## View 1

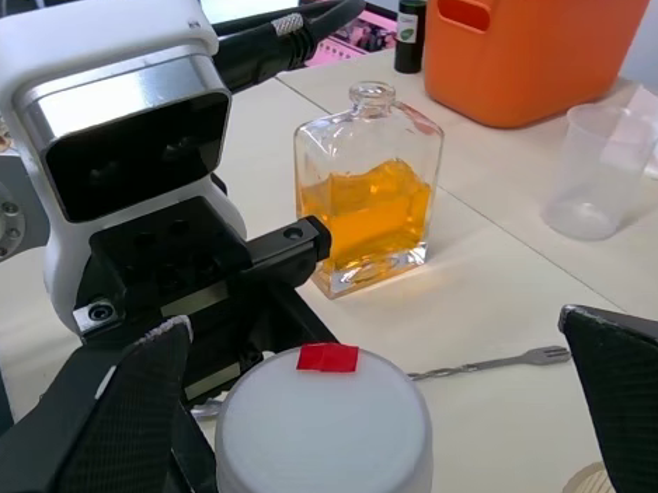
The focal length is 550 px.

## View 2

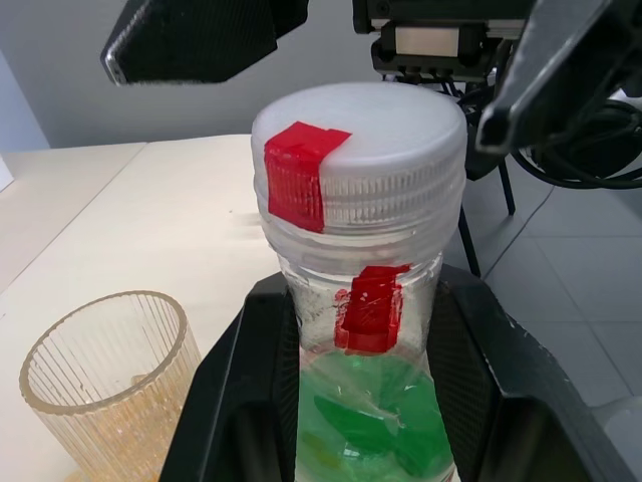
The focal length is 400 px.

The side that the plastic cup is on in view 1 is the right.
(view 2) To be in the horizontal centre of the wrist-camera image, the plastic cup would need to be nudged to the right.
